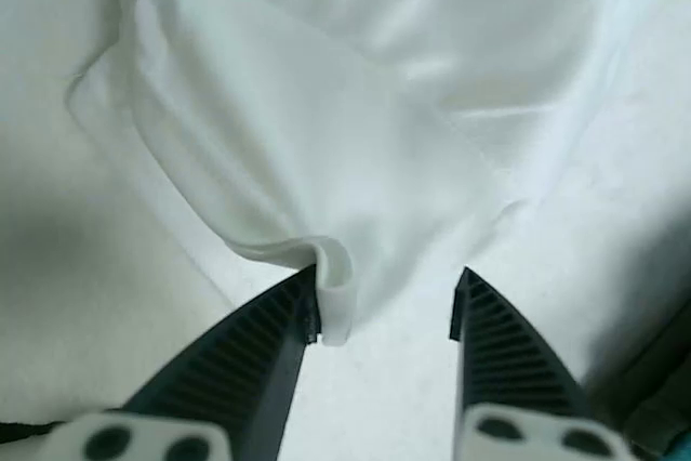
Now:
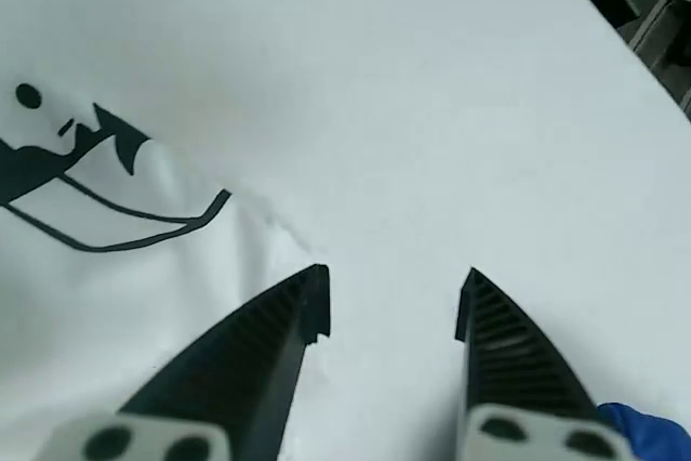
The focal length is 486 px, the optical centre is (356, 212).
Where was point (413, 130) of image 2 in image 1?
out of view
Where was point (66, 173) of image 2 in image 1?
out of view
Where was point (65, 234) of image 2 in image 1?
out of view
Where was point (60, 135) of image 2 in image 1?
out of view
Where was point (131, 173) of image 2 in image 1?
out of view
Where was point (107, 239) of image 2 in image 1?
out of view
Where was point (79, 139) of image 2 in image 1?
out of view
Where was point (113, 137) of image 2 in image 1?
out of view
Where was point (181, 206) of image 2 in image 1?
out of view
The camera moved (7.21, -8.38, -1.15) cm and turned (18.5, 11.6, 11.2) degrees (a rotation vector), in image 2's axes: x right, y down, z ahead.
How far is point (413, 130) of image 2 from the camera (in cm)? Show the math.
In image 1: out of view, so can't triangulate
Depth by eye ≈ 24.6 cm
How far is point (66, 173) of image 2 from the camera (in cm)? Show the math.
In image 1: out of view, so can't triangulate
Depth by eye ≈ 19.1 cm
